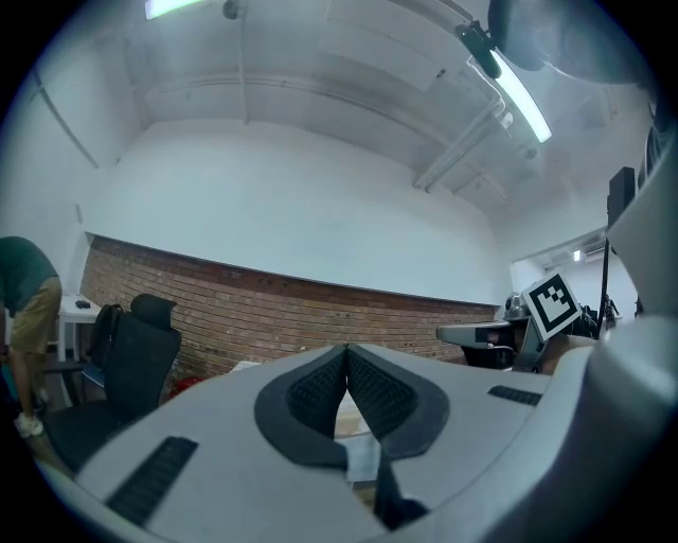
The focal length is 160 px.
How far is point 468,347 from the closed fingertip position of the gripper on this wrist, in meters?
0.198

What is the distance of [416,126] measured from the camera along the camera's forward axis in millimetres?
1342

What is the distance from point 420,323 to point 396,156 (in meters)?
2.028

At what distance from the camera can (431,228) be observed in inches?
66.10

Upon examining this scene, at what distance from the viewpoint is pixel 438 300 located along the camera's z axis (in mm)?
1617

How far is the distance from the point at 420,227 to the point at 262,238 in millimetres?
1554

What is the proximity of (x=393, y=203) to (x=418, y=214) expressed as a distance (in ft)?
1.140

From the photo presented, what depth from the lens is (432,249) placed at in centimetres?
159.5

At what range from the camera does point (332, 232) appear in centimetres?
128.7

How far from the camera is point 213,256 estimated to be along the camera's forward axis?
98.6cm

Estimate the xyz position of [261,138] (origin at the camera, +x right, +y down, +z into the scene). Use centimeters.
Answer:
(-84.8, -139.9, 133.0)

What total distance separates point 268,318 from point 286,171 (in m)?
1.299

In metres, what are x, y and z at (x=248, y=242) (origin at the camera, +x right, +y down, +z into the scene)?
(-0.678, -0.196, 1.079)

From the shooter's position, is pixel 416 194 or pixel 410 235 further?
pixel 416 194

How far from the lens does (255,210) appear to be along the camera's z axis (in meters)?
1.148

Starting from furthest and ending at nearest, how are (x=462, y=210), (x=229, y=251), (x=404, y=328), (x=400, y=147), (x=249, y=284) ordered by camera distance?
1. (x=462, y=210)
2. (x=400, y=147)
3. (x=404, y=328)
4. (x=249, y=284)
5. (x=229, y=251)

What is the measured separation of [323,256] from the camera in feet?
3.997

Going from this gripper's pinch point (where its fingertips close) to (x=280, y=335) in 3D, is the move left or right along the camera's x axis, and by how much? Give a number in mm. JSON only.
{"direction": "left", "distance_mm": 464}

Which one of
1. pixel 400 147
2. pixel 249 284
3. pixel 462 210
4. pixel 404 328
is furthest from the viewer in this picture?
pixel 462 210

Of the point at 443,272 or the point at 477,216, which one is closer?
the point at 443,272

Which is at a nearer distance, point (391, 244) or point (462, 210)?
point (391, 244)

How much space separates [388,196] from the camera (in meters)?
1.591

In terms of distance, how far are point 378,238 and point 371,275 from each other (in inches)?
14.26

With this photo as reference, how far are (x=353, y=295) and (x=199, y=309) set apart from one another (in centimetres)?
126.0

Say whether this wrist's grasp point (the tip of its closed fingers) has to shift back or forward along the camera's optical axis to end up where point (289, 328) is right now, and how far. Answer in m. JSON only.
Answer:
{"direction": "forward", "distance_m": 1.044}

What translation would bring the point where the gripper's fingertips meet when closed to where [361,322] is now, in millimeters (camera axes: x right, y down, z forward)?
(174, 408, 1208)

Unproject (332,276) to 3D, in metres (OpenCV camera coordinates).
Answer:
(-0.063, 0.056, 1.200)
